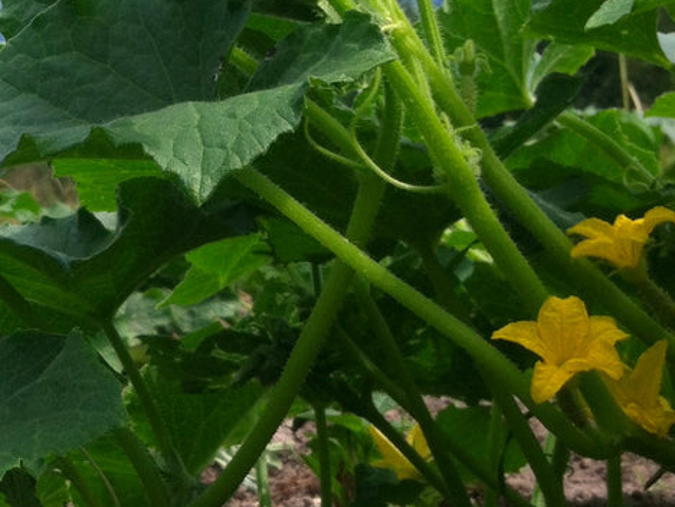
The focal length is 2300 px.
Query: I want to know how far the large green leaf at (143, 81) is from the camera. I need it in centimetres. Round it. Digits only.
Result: 91
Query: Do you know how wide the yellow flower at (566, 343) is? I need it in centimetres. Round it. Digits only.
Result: 5
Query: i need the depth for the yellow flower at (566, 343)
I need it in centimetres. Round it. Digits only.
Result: 94
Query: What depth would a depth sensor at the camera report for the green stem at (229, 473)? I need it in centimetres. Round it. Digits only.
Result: 98
